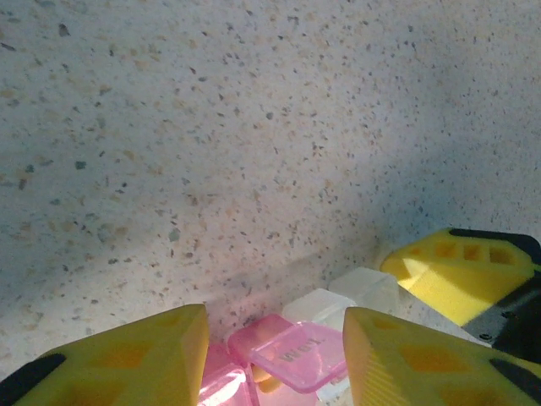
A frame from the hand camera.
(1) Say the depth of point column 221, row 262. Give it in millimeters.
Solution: 134
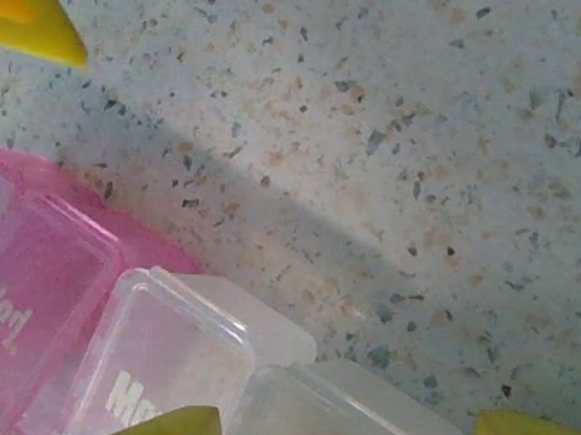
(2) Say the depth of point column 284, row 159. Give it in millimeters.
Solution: 123
